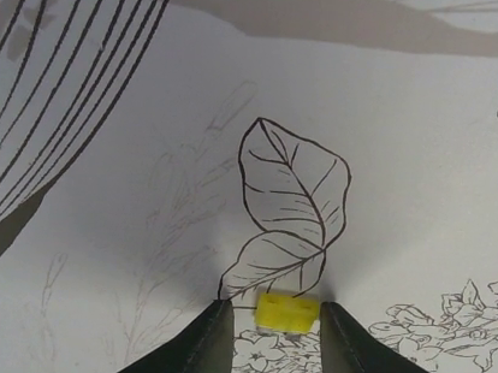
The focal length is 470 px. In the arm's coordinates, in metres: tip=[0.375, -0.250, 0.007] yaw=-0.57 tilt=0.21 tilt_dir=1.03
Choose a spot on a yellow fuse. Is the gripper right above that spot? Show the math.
Yellow fuse: pixel (282, 312)
Going straight down, the gripper lands at: (261, 309)
Error right in the picture ≈ 0.006 m
Error up in the picture ≈ 0.000 m
Picture right, in the arm's axes = (cos(yaw), sin(yaw)) = (cos(-0.57), sin(-0.57)) = (0.842, -0.540)
Picture up, in the arm's axes = (-sin(yaw), cos(yaw)) = (0.540, 0.842)
Move = error right × picture right + error up × picture up = 0.006 × (0.842, -0.540) + 0.000 × (0.540, 0.842) = (0.005, -0.003) m
New position = tip + move = (0.375, -0.250) + (0.005, -0.003) = (0.380, -0.253) m
Distance to move = √(0.005² + (-0.003)²) = 0.006 m
Lined up (within 0.02 m)? 0.006 < 0.02, so yes
